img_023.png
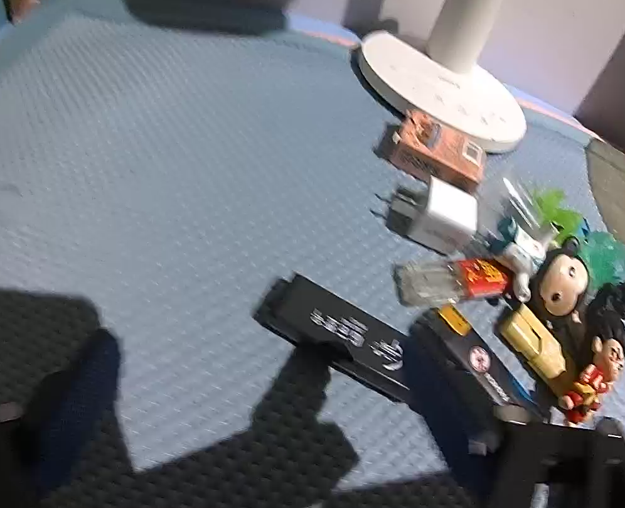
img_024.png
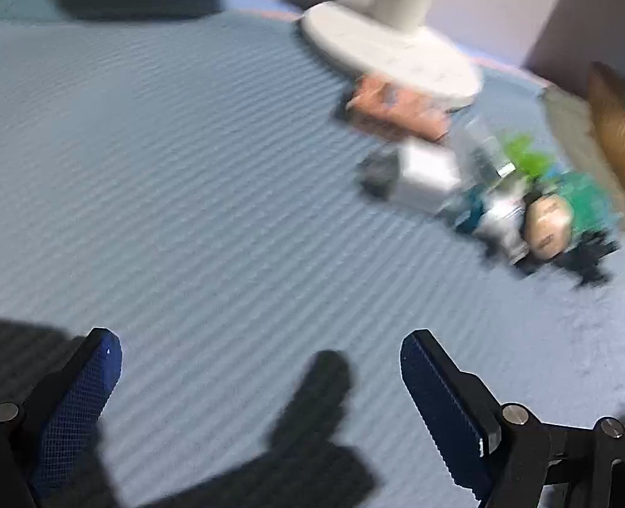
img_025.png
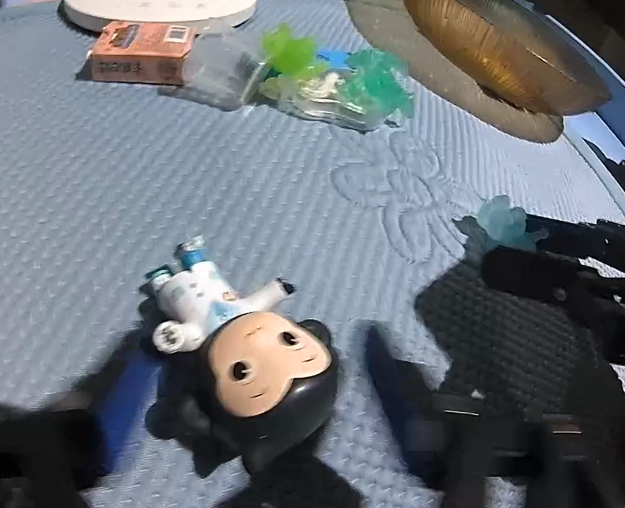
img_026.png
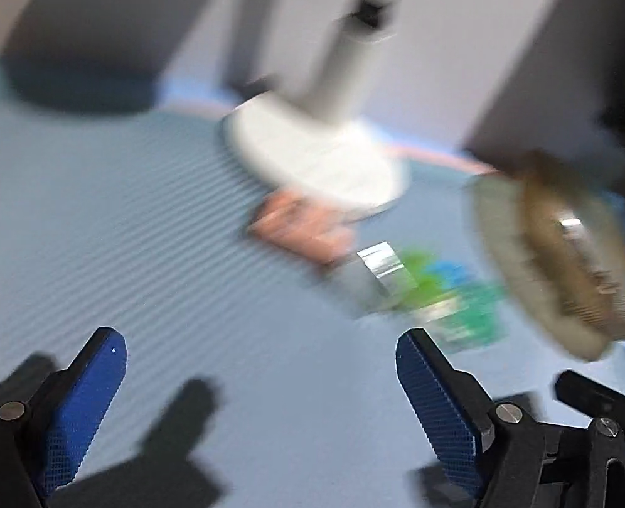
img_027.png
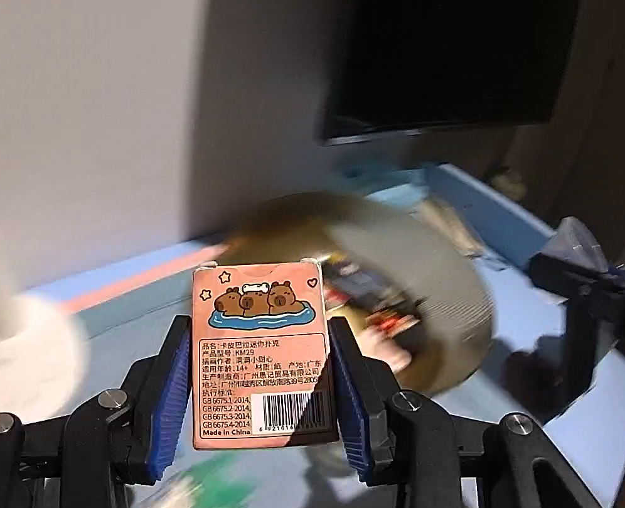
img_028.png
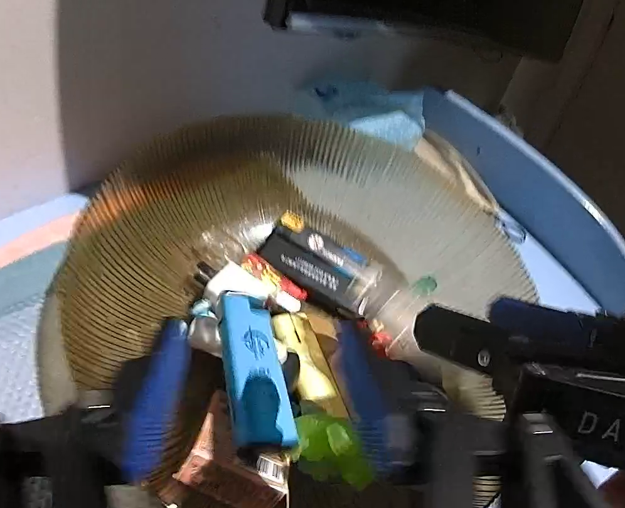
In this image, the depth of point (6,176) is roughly 20.0 cm.
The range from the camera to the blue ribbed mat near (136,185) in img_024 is 15.4 cm.
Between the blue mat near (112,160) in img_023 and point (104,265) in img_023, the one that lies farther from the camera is the blue mat near (112,160) in img_023.
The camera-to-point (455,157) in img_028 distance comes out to 44.4 cm.
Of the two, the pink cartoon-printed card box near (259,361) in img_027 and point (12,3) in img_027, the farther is point (12,3) in img_027.
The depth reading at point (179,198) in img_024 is 15.7 cm.
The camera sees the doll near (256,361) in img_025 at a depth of 9.1 cm.
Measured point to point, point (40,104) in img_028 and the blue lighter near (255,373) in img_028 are 21.2 cm apart.
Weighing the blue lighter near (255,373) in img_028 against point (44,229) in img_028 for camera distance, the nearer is the blue lighter near (255,373) in img_028.
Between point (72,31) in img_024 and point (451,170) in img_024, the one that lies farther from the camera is point (72,31) in img_024.
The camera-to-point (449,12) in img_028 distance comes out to 25.9 cm.
